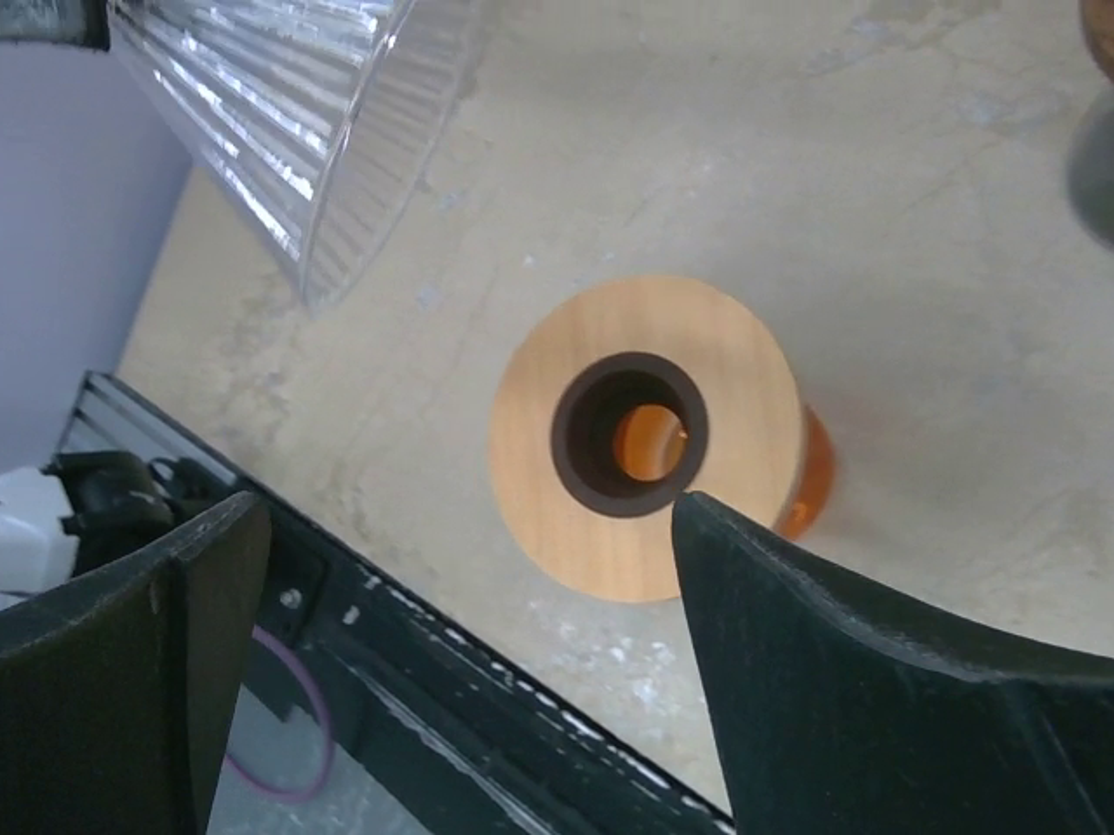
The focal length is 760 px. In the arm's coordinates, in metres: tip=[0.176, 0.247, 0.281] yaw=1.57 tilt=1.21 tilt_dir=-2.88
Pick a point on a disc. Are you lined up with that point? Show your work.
Disc: at (644, 416)
Going straight down, the gripper lands at: (795, 563)
Gap right in the picture ≈ -0.026 m
Gap up in the picture ≈ 0.054 m
Picture right, in the arm's axes = (cos(yaw), sin(yaw)) = (cos(1.57), sin(1.57)) = (0.001, 1.000)
Picture up, in the arm's axes = (-sin(yaw), cos(yaw)) = (-1.000, 0.001)
Move = gap right × picture right + gap up × picture up = -0.026 × (0.001, 1.000) + 0.054 × (-1.000, 0.001) = (-0.054, -0.026) m
New position = tip + move = (0.176, 0.247) + (-0.054, -0.026) = (0.122, 0.221) m
Length of the move = √((-0.054)² + (-0.026)²) = 0.060 m
Lined up (within 0.02 m)? 0.060 ≥ 0.02, so no
